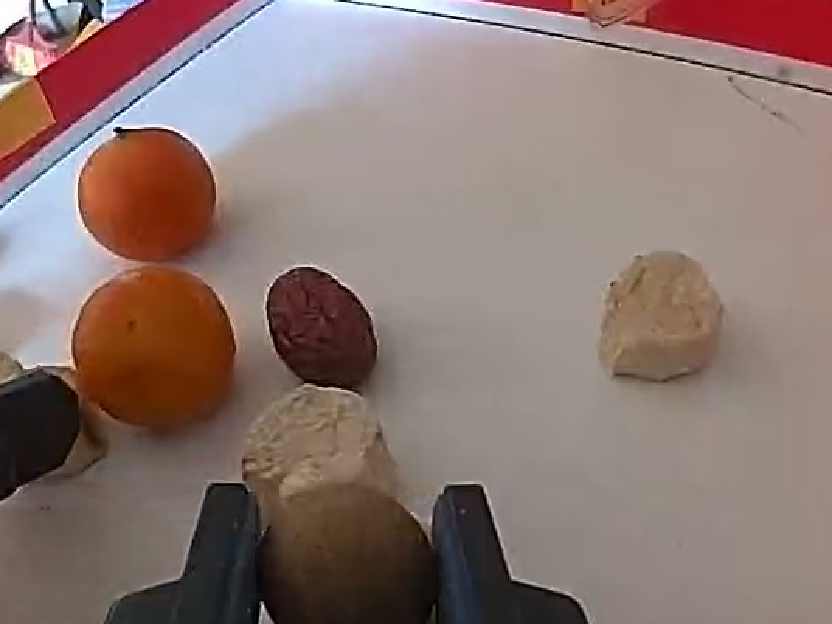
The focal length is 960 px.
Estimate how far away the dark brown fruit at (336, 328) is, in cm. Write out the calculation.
Physical size ~ 2.1 cm
Endpoints: (269, 328), (373, 328)
Size in the image = 373 - 269 = 104 px
Depth = focal length * physical size / size in the image = 960 * 2.1 / 104 = 19.4 cm
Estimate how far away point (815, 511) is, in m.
0.147
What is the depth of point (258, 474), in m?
0.156
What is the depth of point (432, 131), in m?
0.261
